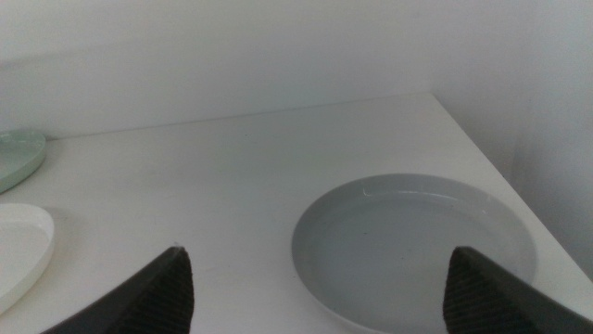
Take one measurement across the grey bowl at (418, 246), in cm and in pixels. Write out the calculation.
True size: about 18.9 cm
Opposite edges: (292, 253), (536, 253)
Size in pixels = 536 - 292 = 244 px
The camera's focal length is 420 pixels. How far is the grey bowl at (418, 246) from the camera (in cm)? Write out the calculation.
Distance = focal length * true size / size in pixels = 420 * 18.9 / 244 = 32.5 cm
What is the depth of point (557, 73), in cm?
53.6
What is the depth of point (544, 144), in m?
0.578
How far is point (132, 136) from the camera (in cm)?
61.5
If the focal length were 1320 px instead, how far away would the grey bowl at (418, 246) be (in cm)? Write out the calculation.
Distance = focal length * true size / size in pixels = 1320 * 18.9 / 244 = 102.2 cm
